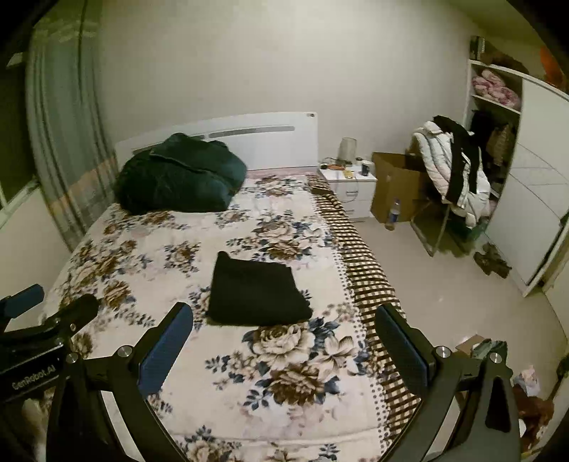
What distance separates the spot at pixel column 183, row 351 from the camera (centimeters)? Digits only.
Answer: 57.0
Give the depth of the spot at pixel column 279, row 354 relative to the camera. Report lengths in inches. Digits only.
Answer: 22.5
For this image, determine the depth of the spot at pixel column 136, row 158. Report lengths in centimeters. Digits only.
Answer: 128.0
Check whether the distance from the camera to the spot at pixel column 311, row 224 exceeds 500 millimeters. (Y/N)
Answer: Y
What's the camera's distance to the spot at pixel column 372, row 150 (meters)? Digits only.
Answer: 1.797
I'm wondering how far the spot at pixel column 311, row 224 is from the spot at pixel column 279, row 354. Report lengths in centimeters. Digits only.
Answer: 66.5
